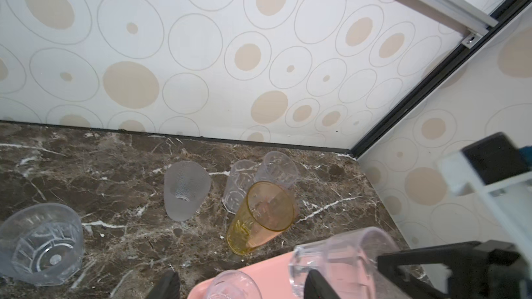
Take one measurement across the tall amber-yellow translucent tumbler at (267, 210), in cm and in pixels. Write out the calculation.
Actual size ≈ 13.7 cm
Edge pixels: (244, 254), (281, 187)
Size in pixels = √((281 − 244)² + (254 − 187)²) = 77 px
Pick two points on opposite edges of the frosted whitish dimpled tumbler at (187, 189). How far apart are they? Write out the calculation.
Actual size ≈ 10.3 cm
Edge pixels: (186, 219), (188, 161)
Size in pixels = √((188 − 186)² + (219 − 161)²) = 58 px
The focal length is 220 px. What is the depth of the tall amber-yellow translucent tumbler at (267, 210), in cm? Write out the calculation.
Distance from the camera = focal length × actual size ÷ size in pixels = 220 × 13.7 ÷ 77 = 39.1 cm
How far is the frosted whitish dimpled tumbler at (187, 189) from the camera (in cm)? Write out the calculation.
Distance from the camera = focal length × actual size ÷ size in pixels = 220 × 10.3 ÷ 58 = 39.1 cm
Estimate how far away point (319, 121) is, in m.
0.68
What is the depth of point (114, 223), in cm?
38.3
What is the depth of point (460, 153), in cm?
17.6
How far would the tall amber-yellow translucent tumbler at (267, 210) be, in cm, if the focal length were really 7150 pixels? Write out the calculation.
Distance from the camera = focal length × actual size ÷ size in pixels = 7150 × 13.7 ÷ 77 = 1272.1 cm
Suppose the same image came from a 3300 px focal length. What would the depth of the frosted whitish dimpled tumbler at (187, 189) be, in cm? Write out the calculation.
Distance from the camera = focal length × actual size ÷ size in pixels = 3300 × 10.3 ÷ 58 = 586.0 cm
